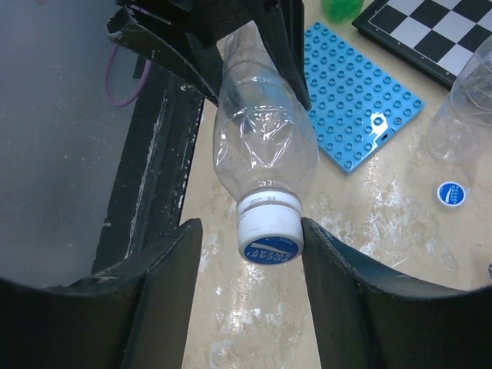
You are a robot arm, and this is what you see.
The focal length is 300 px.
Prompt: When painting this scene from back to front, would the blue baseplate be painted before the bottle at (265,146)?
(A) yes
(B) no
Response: A

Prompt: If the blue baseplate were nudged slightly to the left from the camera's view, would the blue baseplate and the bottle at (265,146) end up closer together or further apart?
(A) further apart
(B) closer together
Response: B

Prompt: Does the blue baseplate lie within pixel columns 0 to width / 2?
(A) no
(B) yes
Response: A

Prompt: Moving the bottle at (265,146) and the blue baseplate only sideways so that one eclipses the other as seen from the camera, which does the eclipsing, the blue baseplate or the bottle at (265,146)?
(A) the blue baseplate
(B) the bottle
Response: B

